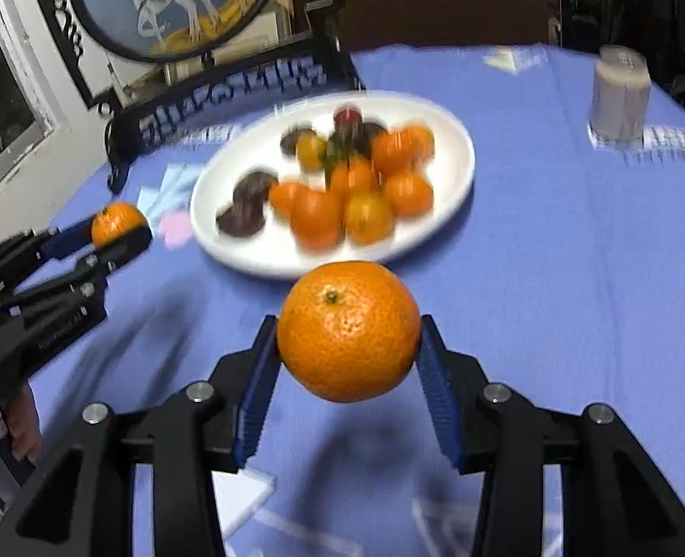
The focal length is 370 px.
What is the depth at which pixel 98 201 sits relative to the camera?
44.0 cm

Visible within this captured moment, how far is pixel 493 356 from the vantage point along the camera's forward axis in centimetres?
20.0

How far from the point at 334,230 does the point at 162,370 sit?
16.7 cm

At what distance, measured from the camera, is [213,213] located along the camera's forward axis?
12.36 inches

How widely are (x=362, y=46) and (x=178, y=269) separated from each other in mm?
1064

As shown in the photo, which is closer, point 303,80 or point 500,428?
point 500,428

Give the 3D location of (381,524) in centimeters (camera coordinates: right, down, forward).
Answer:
(2.0, 13.0, 15.8)

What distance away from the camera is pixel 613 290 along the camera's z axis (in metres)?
0.197

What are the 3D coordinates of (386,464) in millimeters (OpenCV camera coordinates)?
(23, 102, 178)

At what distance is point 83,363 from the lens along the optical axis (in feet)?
0.859

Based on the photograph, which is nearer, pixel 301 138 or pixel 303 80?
pixel 301 138

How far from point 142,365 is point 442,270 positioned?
0.239 m

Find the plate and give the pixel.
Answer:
[447,185]

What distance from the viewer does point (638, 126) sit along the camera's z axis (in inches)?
10.01

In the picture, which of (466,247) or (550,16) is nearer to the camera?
(466,247)

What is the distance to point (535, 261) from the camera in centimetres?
23.1

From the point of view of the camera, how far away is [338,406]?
206 mm

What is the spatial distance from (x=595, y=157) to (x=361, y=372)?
13.05 inches
